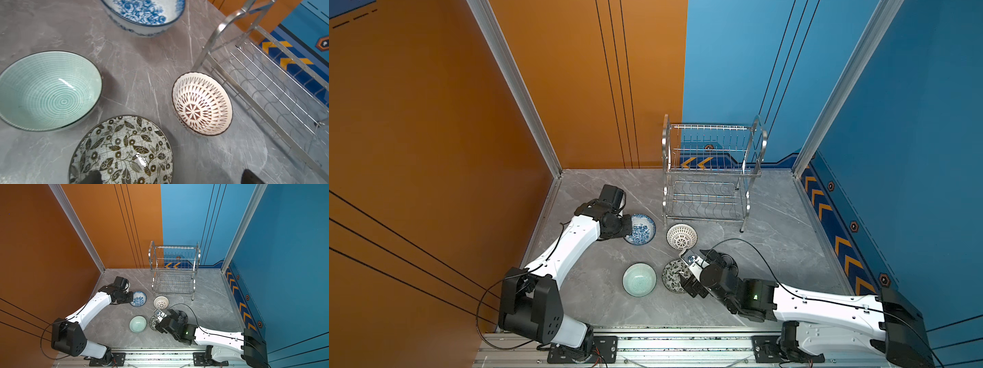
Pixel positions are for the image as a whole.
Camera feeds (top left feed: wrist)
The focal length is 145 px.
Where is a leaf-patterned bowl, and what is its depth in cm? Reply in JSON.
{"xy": [124, 168], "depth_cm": 21.4}
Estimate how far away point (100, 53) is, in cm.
30.2
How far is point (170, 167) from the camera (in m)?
0.188
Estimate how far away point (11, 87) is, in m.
0.181
